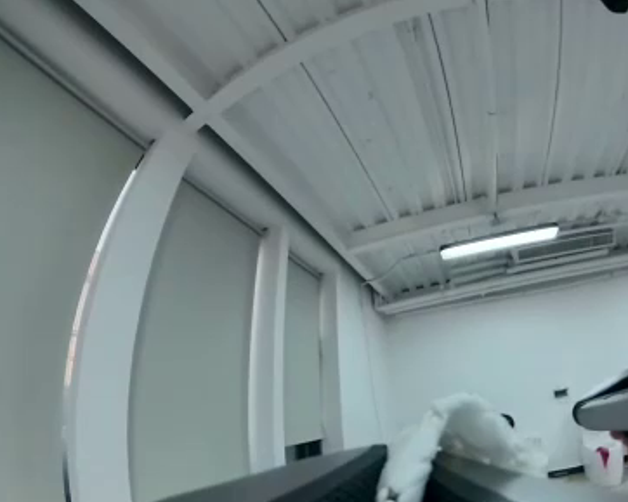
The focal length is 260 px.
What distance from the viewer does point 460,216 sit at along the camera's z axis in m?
2.108

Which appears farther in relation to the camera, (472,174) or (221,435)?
(472,174)

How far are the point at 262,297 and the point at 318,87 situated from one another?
1367 millimetres

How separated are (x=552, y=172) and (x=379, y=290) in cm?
238.1

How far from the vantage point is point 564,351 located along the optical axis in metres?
1.981

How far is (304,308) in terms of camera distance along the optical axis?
2388mm

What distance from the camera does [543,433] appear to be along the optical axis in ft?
5.488

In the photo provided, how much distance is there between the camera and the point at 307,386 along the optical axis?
2039mm

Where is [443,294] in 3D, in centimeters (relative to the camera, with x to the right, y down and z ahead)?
(158.9, 49.6, 294.3)

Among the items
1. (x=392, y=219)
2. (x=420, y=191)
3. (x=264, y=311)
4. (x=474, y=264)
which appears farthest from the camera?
(x=474, y=264)

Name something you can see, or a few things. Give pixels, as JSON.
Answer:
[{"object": "ceiling", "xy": [359, 51]}]

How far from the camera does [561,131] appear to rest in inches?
54.11

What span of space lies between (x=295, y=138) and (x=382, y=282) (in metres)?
2.144

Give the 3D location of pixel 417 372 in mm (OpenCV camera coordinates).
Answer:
(1288, 1549, 2910)

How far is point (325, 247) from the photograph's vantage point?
261.1 centimetres

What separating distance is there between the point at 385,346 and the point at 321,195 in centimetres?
219.3

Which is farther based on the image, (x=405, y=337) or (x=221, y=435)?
(x=405, y=337)

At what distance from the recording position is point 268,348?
1.626 metres
